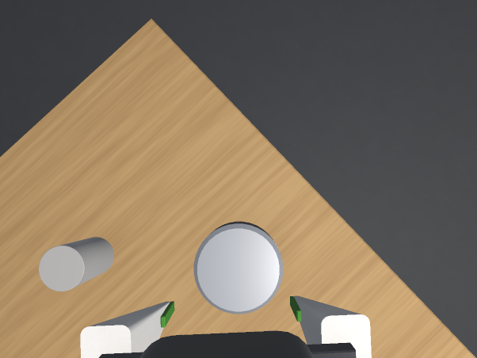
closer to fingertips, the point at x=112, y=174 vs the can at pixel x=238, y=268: the can at pixel x=238, y=268
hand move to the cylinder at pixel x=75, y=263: 14 centimetres to the left / 1 centimetre up / 7 centimetres forward
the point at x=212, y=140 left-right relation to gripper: left
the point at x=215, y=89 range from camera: 29 centimetres
